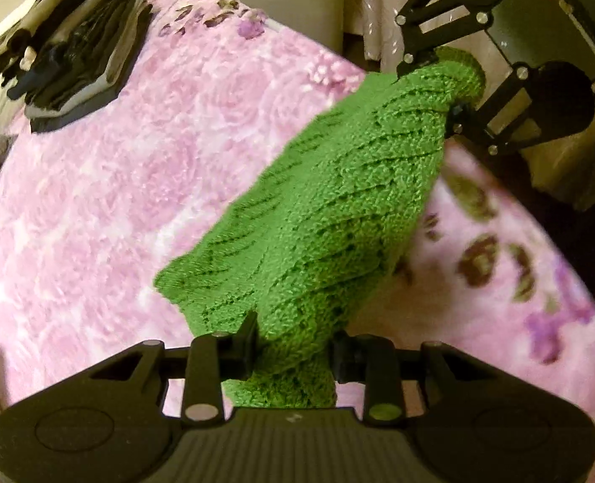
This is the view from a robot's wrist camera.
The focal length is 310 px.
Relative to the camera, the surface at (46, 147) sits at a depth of 19.8 inches.
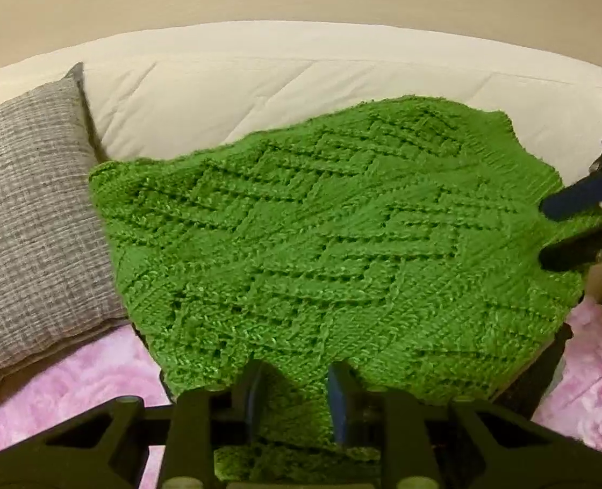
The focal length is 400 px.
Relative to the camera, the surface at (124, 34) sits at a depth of 22.4 inches.
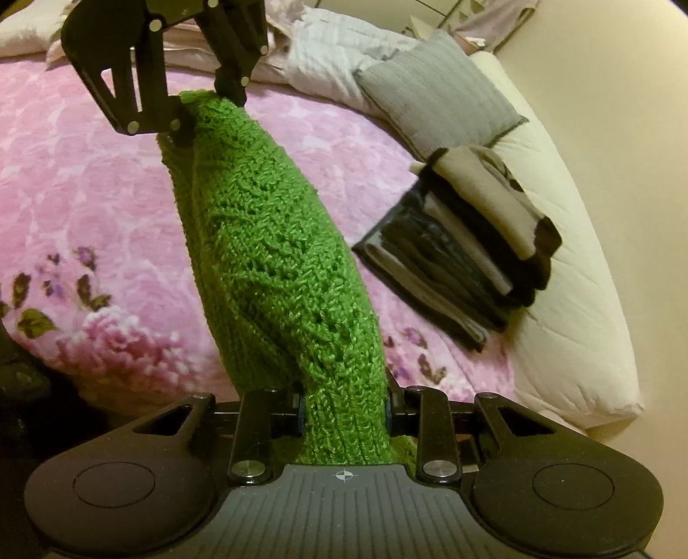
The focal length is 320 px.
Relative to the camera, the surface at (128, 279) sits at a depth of 17.0 inches.
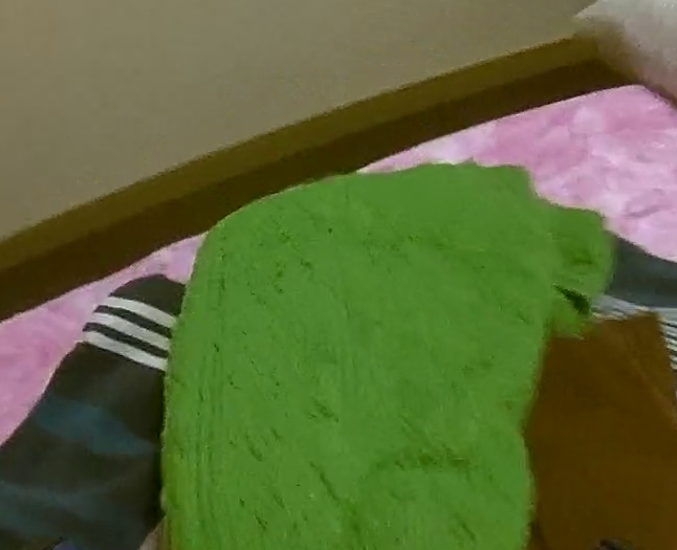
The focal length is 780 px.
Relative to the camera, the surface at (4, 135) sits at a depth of 53.9 inches.
